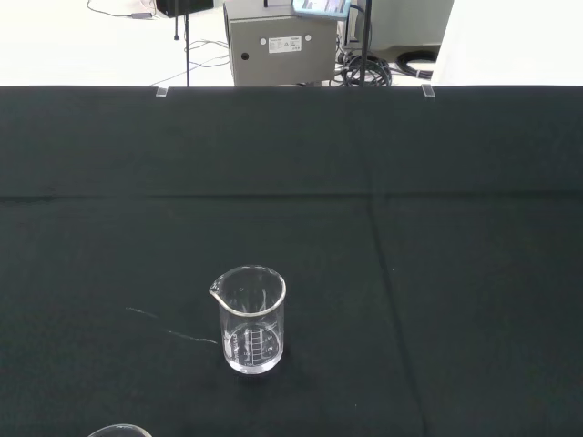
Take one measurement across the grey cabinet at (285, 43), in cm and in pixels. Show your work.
Actual size ≈ 43.1 cm
Opposite edges: (229, 43), (335, 43)
Size in pixels = 335 - 229 = 106 px
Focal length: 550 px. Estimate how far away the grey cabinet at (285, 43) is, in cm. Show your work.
Depth = focal length × actual size / size in pixels = 550 × 43.1 / 106 = 223.6 cm
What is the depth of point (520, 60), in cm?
146.3
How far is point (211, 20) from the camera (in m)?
3.024
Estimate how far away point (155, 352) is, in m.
0.594
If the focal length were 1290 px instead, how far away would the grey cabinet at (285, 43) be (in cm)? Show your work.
Depth = focal length × actual size / size in pixels = 1290 × 43.1 / 106 = 524.5 cm
